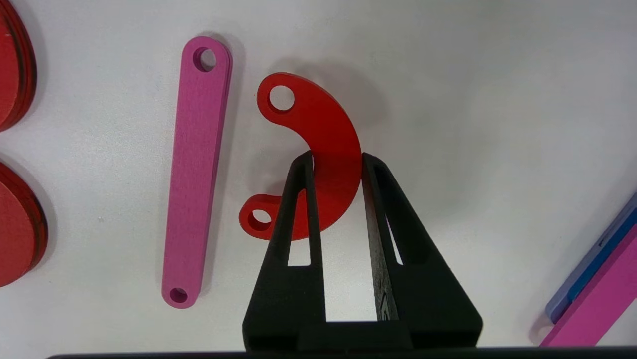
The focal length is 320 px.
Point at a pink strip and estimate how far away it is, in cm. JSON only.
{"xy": [204, 86], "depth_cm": 12.7}
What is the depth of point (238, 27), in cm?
12.7
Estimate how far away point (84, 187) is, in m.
0.151
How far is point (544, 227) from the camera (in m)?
0.145
